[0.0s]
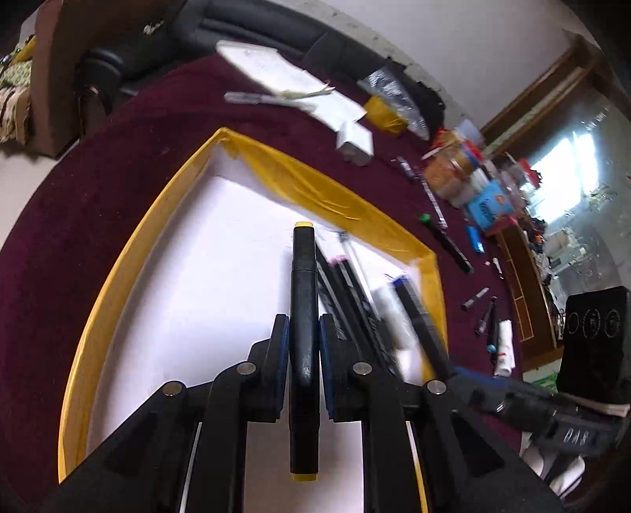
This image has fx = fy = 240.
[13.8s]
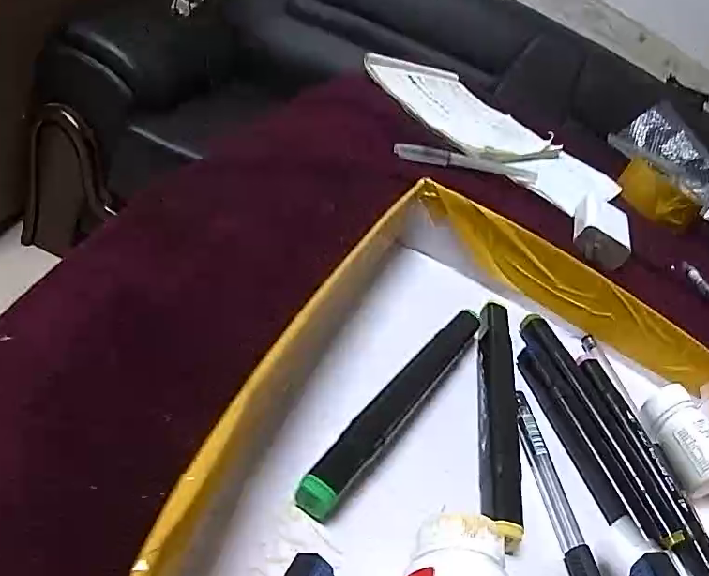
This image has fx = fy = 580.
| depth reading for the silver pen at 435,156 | 0.455 m |
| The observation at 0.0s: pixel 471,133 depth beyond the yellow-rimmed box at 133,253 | 0.365 m |
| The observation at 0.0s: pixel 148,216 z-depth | 0.093 m |
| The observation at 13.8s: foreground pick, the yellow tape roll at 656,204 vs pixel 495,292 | Pixel 495,292 |
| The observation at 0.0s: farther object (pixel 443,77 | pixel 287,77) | Pixel 443,77 |
